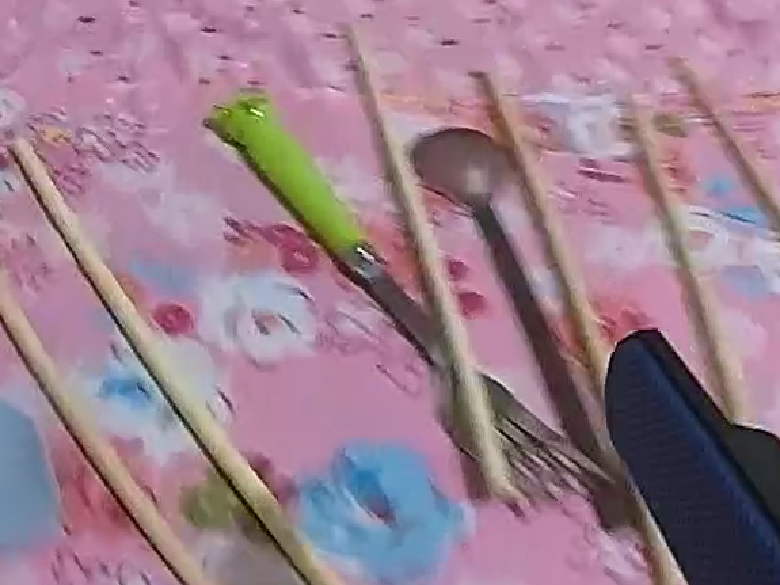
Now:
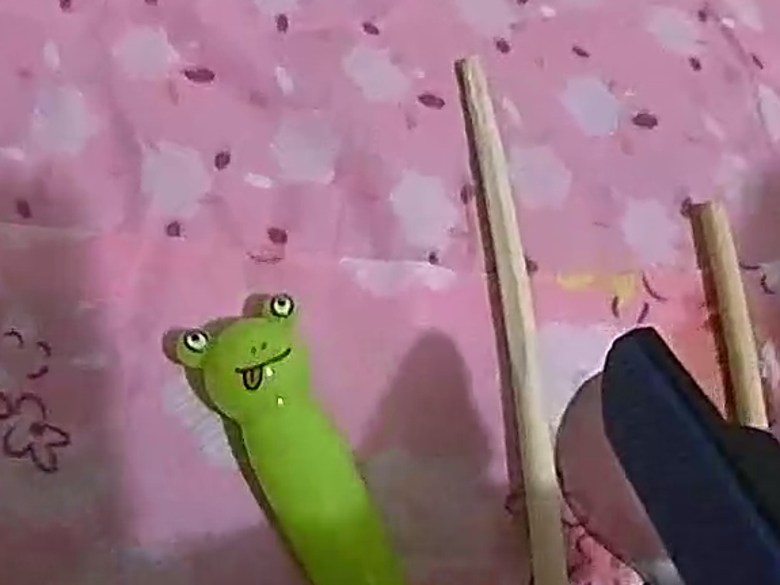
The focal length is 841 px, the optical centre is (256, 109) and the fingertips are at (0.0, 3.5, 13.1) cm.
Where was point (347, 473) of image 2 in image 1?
[298, 152]
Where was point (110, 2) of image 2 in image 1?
[156, 2]
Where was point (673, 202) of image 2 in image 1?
[465, 72]
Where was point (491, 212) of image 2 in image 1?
[363, 74]
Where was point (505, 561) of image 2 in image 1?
[388, 199]
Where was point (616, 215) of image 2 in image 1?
[433, 76]
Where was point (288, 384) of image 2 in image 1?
[264, 117]
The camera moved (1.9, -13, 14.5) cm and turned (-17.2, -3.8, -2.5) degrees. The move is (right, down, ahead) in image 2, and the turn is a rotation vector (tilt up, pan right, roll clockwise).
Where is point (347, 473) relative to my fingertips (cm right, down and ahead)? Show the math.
Match in image 1: (298, 152)
Lens distortion: noticeable, but triangulation still works here
With the camera's turn undone = (298, 152) rotated by (17.2, 3.8, 2.5) degrees = (360, -102)
Disparity in y = -102 - 473 = -575 px
Pixels from centre = -102 - 109 = -211 px
Depth = (focal length × move down - pixels from centre × move ahead) / disparity = (841 × (-13) - (-211) × 14.5) / (-575) = (-10933 - (-3059.5)) / (-575) = -7873.5 / (-575) = 13.7 cm
Right of the camera ≈ 1.6 cm
Down from the camera ≈ 6.3 cm
Offset = (right, down, depth) - fingertips = (1.6, 6.3, 13.7) - (0.0, 3.5, 13.1) = (1.6, 2.8, 0.6) cm
Between the fingers? no
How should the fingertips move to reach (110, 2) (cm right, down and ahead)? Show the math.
Match in image 1: (156, 2)
Lens distortion: small
With the camera's turn undone = (156, 2) rotated by (17.2, 3.8, 2.5) degrees = (217, -275)
Disparity in y = -275 - 2 = -277 px
Pixels from centre = -275 - 109 = -384 px
Depth = (focal length × move down - pixels from centre × move ahead) / disparity = (841 × (-13) - (-384) × 14.5) / (-277) = (-10933 - (-5568)) / (-277) = -5365 / (-277) = 19.4 cm
Right of the camera = (x - centre x) × depth / focal length = (110 - 256) × 19.4 / 841 = -3.4 cm
Down from the camera = (y - centre y) × depth / focal length = (2 - 109) × 19.4 / 841 = -2.5 cm
Offset = (right, down, depth) - fingertips = (-3.4, -2.5, 19.4) - (0.0, 3.5, 13.1) = (-3.4, -6.0, 6.3) cm
Between the fingers? no
